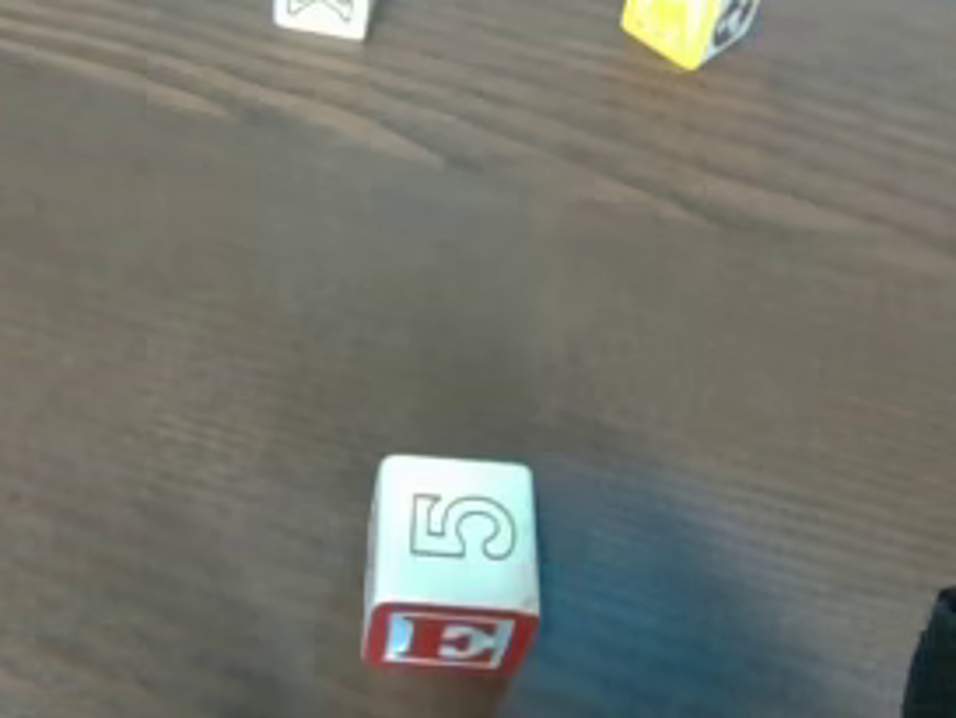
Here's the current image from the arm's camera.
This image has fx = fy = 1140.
Question: Can you tell whether the cube at pixel <453, 586> is broader than 2 cm? Reply YES or NO.
Answer: YES

Question: At what distance from the camera does the cube at pixel <453, 586> appear? (Unit: centimetres)
Answer: 20.1 cm

